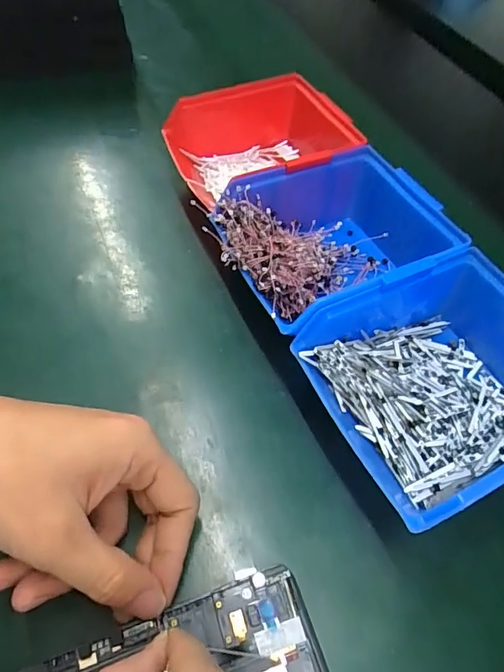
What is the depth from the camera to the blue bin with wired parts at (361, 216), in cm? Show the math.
Edges: (278, 329), (465, 233)
Actual size across the line of sight ≈ 14.9 cm
Apparent size = √((465 − 278)² + (329 − 233)²) = 210 px
Focal length ≈ 450 px
Depth = focal length × actual size ÷ apparent size = 450 × 14.9 ÷ 210 = 31.9 cm
